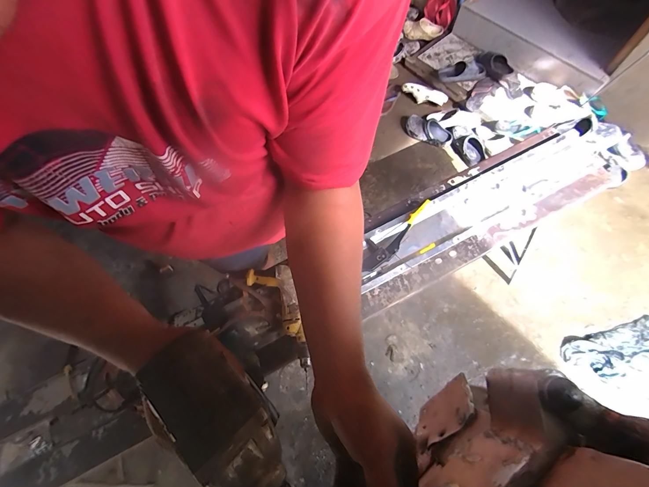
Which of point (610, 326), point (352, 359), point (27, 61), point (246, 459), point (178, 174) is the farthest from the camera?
point (610, 326)

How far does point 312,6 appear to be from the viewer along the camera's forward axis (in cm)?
15.2

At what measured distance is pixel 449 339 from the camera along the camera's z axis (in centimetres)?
128.0

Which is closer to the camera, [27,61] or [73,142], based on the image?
[27,61]

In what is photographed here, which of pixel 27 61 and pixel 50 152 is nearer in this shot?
pixel 27 61

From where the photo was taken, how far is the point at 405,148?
170.6 cm

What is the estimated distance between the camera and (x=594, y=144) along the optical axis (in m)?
1.492

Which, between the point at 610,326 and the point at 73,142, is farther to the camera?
the point at 610,326

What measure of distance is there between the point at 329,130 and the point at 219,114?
9.2cm

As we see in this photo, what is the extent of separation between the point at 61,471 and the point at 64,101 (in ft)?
3.246

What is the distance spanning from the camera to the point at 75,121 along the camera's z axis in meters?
0.194

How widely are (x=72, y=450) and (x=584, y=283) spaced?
6.684 ft

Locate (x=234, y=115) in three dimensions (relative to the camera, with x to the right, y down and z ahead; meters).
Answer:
(-0.059, -0.084, 0.197)

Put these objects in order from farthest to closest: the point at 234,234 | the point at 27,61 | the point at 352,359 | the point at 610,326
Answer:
the point at 610,326 → the point at 234,234 → the point at 352,359 → the point at 27,61

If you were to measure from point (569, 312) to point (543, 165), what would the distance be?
0.707 m

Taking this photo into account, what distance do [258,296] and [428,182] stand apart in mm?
1160

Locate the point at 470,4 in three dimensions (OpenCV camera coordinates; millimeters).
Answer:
(741, -1210, 1524)

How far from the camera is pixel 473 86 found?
1589 mm

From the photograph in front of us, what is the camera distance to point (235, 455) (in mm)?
200

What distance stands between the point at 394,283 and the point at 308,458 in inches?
31.77

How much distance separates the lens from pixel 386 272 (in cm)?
88.9

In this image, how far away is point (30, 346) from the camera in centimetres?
131.9

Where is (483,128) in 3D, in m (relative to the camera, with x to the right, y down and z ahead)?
(0.836, -0.602, 1.577)
